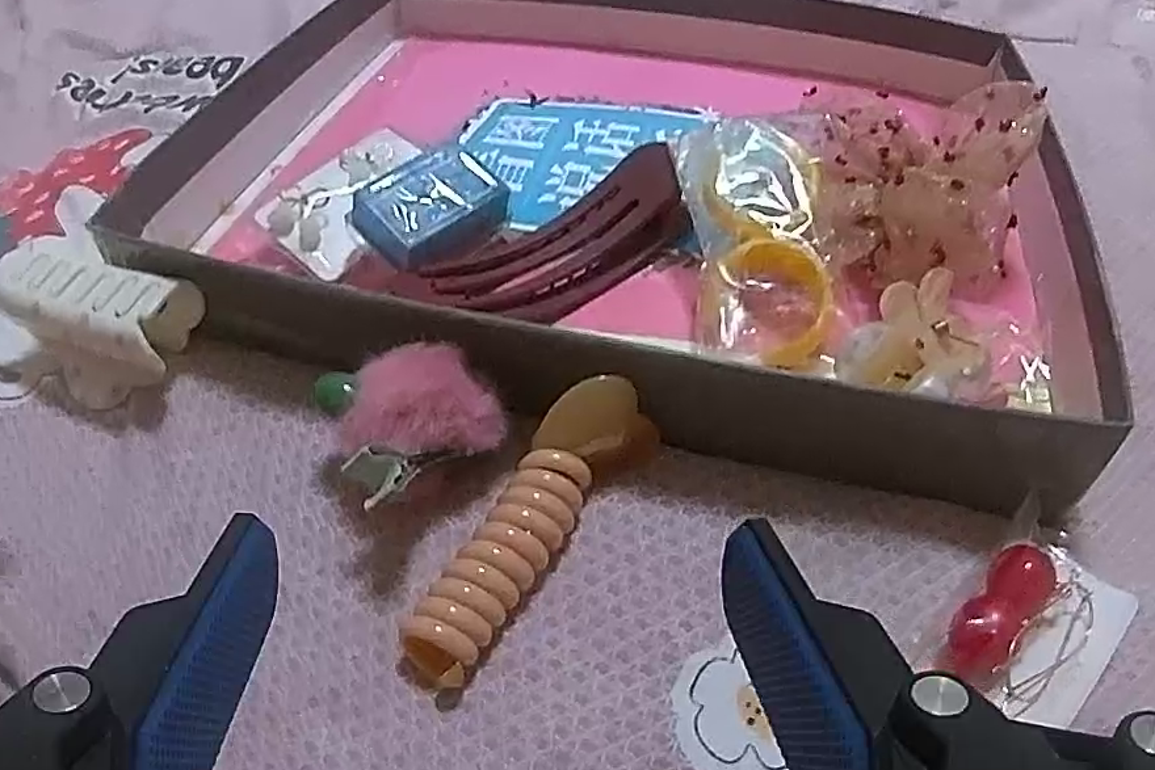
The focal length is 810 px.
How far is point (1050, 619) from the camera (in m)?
0.14
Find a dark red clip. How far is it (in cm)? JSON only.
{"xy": [574, 261], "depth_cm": 24.5}
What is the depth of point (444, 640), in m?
0.16
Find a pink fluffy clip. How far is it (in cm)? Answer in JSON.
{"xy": [421, 417], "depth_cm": 17.9}
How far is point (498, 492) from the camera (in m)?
0.20
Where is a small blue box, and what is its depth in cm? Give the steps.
Pixel: (428, 207)
Endpoints: (367, 245), (493, 176)
Size in the image = sqrt((493 - 367)^2 + (245 - 176)^2) = 144 px
True size: about 4.5 cm
Distance from the camera = focal length * true size / size in the image = 810 * 4.5 / 144 = 25.3 cm
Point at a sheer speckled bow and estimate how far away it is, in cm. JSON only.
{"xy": [925, 190], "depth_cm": 21.2}
